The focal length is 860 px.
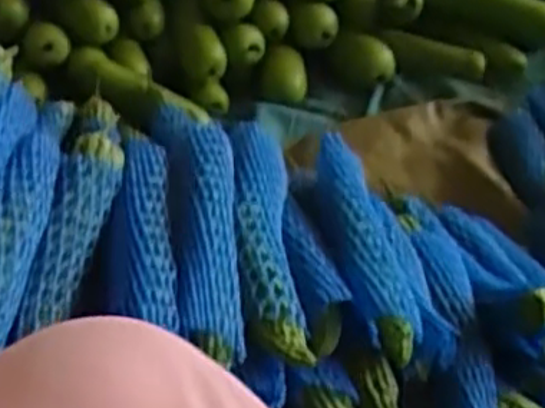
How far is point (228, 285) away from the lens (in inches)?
25.64

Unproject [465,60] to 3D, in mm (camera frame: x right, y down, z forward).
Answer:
(285, -212, 1314)

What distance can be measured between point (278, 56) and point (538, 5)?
1.346ft

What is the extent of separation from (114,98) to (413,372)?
599 millimetres

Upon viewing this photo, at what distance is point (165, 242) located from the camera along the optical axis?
0.645m

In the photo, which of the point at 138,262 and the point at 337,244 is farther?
the point at 337,244

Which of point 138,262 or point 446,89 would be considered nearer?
point 138,262

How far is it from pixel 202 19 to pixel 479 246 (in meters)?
0.596

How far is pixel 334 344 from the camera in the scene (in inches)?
27.77

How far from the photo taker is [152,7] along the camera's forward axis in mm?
1231

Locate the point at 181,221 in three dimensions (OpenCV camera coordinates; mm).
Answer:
(-71, 14, 670)

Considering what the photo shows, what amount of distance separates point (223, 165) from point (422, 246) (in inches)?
8.39

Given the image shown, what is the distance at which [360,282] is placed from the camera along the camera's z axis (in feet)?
2.290

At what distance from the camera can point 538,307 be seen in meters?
0.715

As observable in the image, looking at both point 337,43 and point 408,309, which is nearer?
point 408,309

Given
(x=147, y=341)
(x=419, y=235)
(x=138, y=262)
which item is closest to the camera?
(x=147, y=341)

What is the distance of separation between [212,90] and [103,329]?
0.937 metres

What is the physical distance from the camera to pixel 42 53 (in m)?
1.250

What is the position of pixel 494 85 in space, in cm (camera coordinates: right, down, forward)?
(32.0, -17.2, 128.7)

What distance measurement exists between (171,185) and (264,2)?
0.658 meters

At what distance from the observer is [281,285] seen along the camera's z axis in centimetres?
66.7

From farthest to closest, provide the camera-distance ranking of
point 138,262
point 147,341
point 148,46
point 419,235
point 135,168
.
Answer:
point 148,46, point 419,235, point 135,168, point 138,262, point 147,341

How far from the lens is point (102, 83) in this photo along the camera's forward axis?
1.151m
